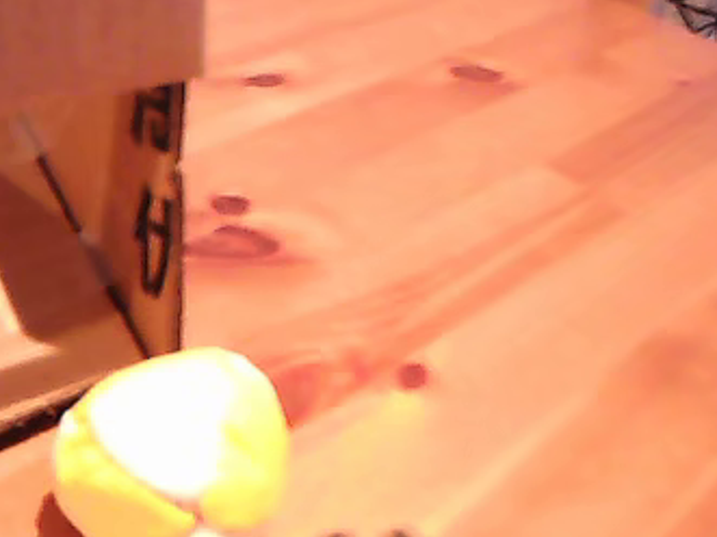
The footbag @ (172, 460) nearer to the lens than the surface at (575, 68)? Yes.
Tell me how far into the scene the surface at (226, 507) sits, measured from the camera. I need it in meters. Roughly 0.22 m.
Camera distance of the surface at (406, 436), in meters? Roughly 0.29 m.
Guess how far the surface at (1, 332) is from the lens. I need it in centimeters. Roughly 28 cm.
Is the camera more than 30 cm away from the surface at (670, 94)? Yes.
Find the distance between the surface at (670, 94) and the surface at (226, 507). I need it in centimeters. Roughly 37 cm.
